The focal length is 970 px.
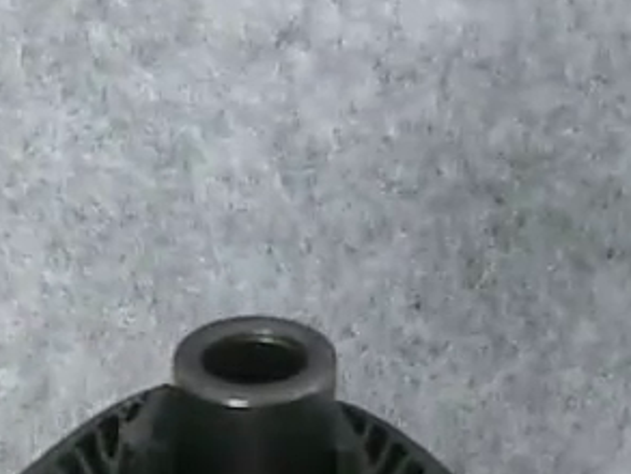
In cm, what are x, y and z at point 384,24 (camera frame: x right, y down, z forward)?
(2.0, -6.0, 27.7)

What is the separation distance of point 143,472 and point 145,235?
151 millimetres

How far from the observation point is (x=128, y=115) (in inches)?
10.44

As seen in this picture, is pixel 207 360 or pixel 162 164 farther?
pixel 162 164

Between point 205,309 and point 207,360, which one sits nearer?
point 207,360

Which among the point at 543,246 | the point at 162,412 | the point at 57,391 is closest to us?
the point at 162,412

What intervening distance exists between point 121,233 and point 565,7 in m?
0.143

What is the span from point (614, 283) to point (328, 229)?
8.3 cm

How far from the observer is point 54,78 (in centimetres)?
26.4

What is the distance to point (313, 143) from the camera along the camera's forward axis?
27.0 centimetres

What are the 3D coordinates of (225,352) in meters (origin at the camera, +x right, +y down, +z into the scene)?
(-0.012, 0.016, 0.131)

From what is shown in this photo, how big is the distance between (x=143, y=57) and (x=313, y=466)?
6.81 inches

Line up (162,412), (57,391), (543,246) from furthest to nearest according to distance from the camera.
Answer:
(543,246)
(57,391)
(162,412)

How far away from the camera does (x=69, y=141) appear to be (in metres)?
0.262

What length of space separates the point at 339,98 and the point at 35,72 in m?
0.083

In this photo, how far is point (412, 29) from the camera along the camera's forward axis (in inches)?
10.94

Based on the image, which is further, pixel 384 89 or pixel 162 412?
pixel 384 89

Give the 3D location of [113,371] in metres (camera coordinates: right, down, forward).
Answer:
(-0.053, 0.036, 0.255)

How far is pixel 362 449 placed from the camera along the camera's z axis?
120mm

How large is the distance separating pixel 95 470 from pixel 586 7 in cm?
22.2

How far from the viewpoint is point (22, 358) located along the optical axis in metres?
0.253

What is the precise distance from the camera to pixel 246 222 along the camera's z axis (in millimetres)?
265

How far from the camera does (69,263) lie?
25.8 centimetres
